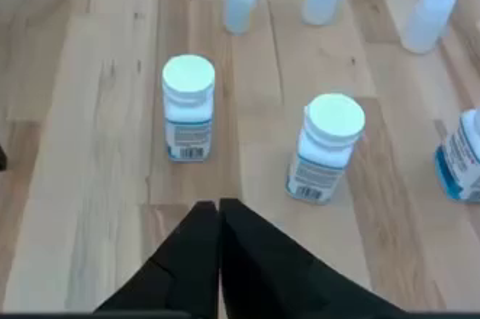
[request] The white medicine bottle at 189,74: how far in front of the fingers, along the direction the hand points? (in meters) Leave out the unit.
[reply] 0.247
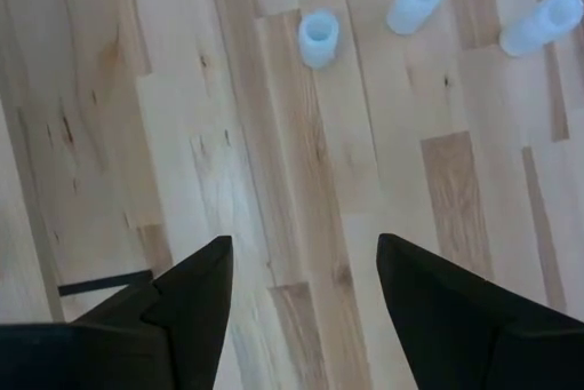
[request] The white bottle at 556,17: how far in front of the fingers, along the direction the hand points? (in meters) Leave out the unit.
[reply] 0.214
